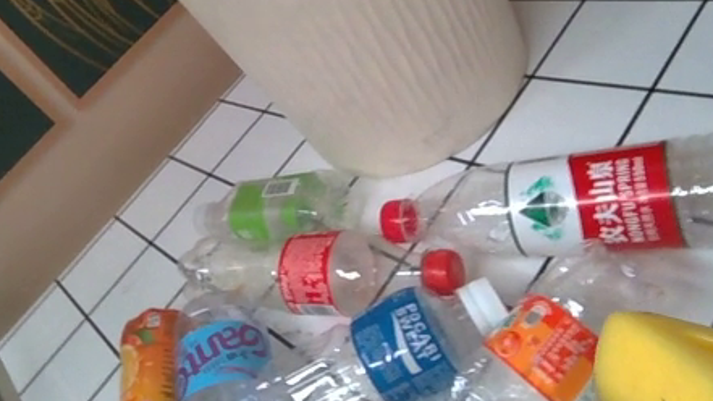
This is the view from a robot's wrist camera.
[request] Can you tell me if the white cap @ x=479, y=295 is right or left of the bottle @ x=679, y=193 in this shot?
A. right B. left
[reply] B. left
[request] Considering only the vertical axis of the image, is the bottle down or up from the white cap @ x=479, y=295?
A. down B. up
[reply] B. up
